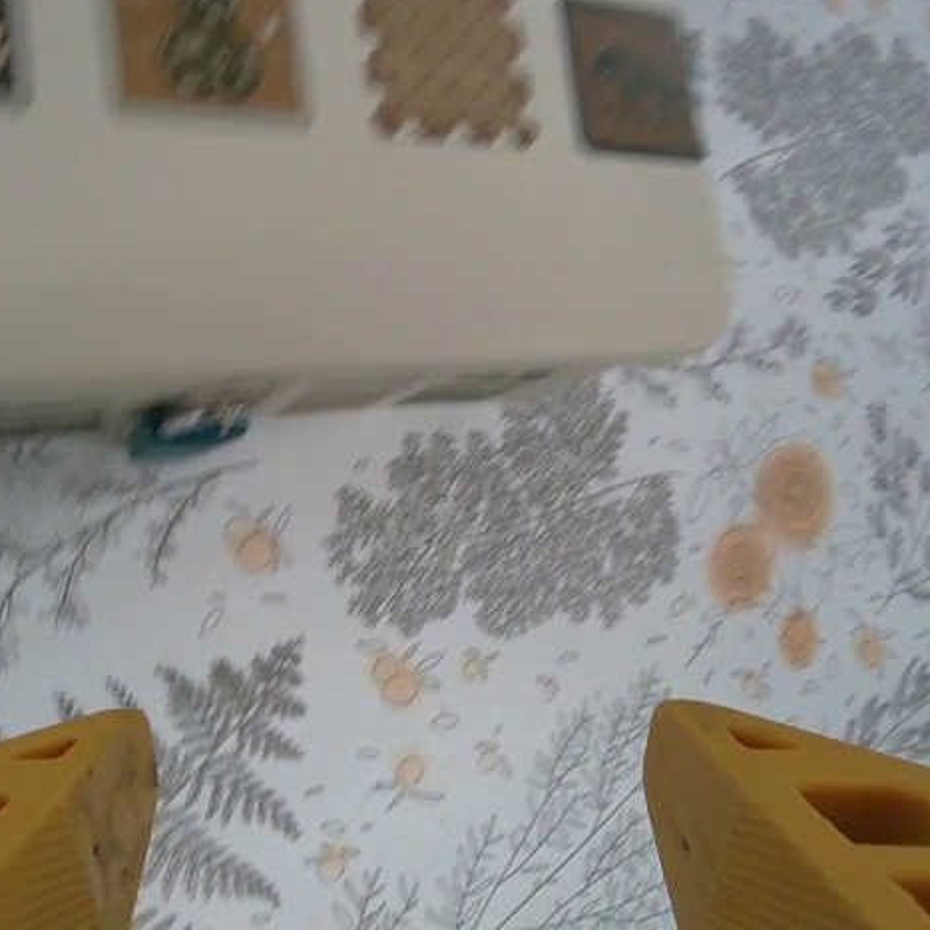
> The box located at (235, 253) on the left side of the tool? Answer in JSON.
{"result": true}
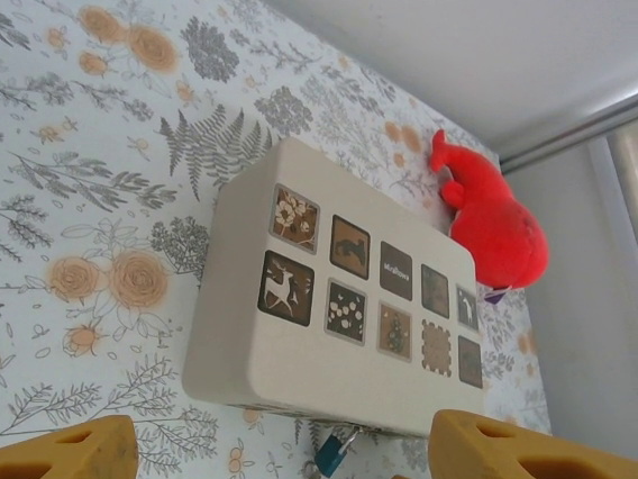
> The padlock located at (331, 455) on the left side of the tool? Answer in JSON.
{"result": false}
